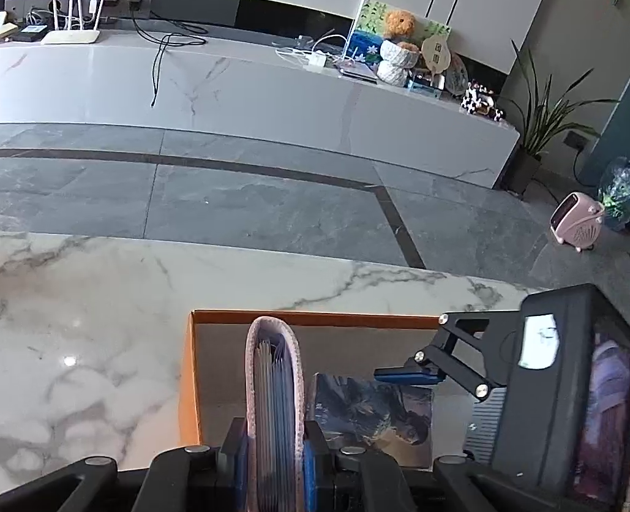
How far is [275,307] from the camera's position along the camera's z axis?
459mm

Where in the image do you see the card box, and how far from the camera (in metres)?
[375,417], 0.284 metres

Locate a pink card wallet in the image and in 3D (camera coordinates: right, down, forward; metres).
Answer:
[275, 402], at (-0.011, 0.042, 0.125)

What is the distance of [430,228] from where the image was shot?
1523mm

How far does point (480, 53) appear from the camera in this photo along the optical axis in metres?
1.78

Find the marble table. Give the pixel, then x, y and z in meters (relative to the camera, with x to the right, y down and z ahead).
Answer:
[32,353], at (-0.243, 0.078, 0.331)

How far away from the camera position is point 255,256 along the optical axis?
512mm

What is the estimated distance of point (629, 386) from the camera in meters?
0.16

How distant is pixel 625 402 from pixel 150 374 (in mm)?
342

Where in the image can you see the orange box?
(188,402)

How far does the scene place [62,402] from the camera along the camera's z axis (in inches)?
12.17

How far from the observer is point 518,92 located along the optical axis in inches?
75.08

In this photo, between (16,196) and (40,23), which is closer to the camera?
(16,196)

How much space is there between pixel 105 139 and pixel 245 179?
1.660 ft

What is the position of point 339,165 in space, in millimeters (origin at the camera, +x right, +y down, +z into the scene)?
(92, -336, 1662)

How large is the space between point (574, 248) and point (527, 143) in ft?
1.72

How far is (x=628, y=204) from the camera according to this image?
2162 millimetres

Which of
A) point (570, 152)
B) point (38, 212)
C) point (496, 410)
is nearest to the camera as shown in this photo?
point (496, 410)

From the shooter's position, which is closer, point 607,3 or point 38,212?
point 38,212

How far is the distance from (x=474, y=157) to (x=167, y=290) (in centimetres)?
170.4

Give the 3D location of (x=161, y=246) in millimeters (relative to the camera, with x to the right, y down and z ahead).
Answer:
(-167, -13, 482)
